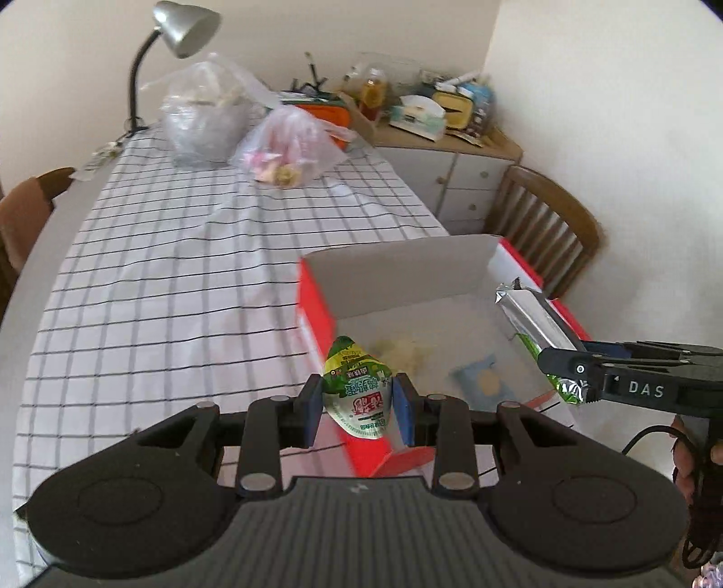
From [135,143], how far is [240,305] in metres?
0.652

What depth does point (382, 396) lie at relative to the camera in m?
0.144

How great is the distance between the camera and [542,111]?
35.42 inches

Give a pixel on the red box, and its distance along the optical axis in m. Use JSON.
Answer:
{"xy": [316, 298], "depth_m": 0.304}

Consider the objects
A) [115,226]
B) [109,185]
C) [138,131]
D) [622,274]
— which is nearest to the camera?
[115,226]

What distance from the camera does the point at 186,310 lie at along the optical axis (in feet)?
1.274

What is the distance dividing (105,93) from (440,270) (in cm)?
106.9

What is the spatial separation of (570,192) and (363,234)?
2.617 feet

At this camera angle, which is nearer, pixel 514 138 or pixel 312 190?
pixel 312 190

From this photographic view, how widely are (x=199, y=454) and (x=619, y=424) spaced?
1157mm

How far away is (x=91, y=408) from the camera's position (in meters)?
0.270

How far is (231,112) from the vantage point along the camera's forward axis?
593mm

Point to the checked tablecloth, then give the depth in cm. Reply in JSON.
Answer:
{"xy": [180, 271], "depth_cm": 43.2}

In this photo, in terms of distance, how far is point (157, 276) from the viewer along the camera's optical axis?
1.368 ft

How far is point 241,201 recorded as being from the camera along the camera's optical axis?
22.11 inches

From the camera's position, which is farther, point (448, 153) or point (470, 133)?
point (470, 133)

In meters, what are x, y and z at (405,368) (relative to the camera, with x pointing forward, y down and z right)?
(0.344, 0.069, 0.049)

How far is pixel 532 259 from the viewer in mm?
1057

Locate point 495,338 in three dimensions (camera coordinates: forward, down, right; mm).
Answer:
(445, 51, 192)
